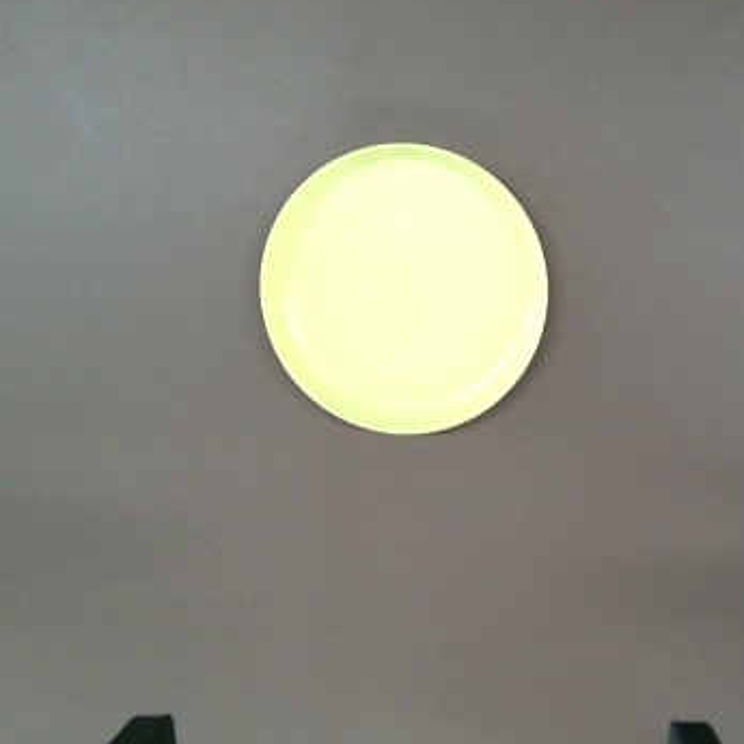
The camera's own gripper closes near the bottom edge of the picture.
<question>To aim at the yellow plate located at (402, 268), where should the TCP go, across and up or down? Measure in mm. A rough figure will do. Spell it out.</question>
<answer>Left forty-one millimetres; up one hundred twenty-six millimetres</answer>
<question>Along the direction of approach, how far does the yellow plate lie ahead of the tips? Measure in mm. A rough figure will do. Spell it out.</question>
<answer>Four hundred four millimetres</answer>
